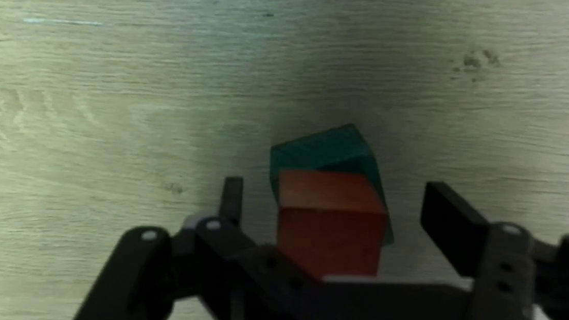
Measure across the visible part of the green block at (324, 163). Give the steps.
Real span ≈ 5.4 cm
Opposite edges: (270, 159), (377, 167)
Span in pixels = √((377 - 270)² + (167 - 159)²) = 107 px
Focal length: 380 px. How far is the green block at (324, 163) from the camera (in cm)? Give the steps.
Distance = focal length · real span / span in pixels = 380 · 5.4 / 107 = 19.2 cm
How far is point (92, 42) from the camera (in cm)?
21.3
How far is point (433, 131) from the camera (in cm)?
22.1
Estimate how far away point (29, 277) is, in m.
0.274
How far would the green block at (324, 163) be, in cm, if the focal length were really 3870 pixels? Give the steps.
Distance = focal length · real span / span in pixels = 3870 · 5.4 / 107 = 195.3 cm
